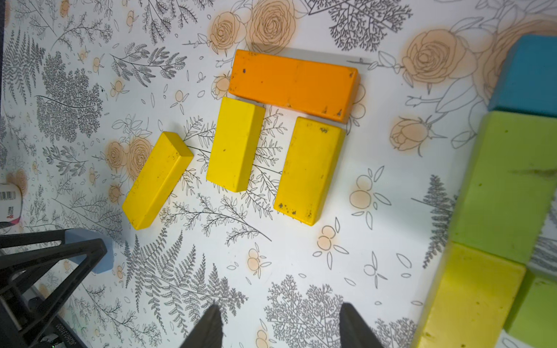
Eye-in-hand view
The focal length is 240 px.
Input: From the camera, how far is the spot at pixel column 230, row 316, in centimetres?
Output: Around 20.1 cm
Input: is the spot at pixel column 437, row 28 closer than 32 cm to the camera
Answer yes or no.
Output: Yes
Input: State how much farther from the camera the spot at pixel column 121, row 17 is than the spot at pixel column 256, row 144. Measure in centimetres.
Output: Around 6.4 cm
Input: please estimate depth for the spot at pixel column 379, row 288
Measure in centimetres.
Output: Around 14.9 cm
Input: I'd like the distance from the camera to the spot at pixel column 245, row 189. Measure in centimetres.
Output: Around 18.7 cm
